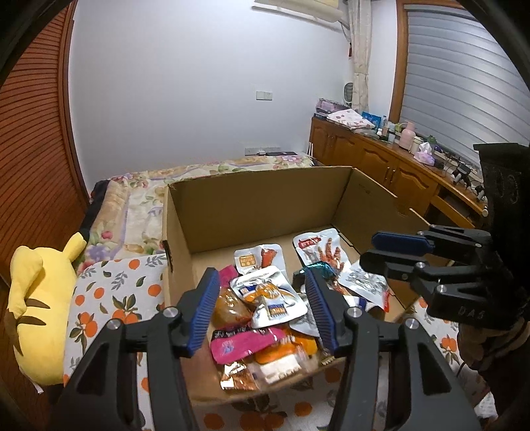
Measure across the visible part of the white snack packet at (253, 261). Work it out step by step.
Real size ~ 7.0 cm
Opposite edges: (235, 261), (284, 261)
Size in the image = 284 - 235 = 49 px
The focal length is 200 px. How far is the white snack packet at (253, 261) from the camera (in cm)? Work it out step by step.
Depth = focal length * real size / size in the image = 200 * 7.0 / 49 = 28.6 cm
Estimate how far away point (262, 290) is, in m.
0.217
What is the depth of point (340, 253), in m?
0.293
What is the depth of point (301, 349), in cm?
18.5
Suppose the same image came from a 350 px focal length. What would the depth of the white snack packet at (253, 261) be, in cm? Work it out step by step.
Depth = focal length * real size / size in the image = 350 * 7.0 / 49 = 50.0 cm
